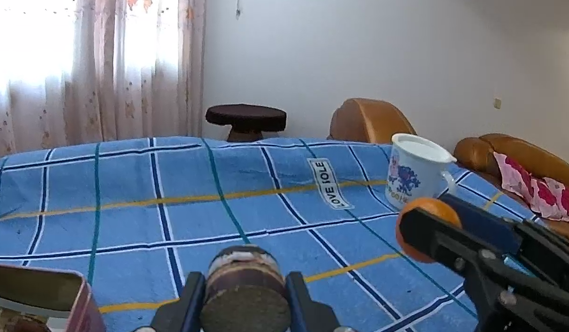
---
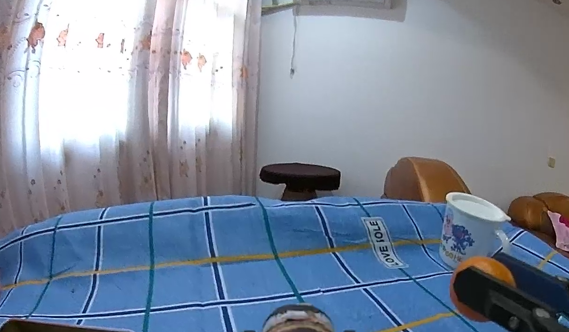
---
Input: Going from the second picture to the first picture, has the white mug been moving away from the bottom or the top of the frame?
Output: the bottom
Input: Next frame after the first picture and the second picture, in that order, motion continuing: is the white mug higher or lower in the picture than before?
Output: lower
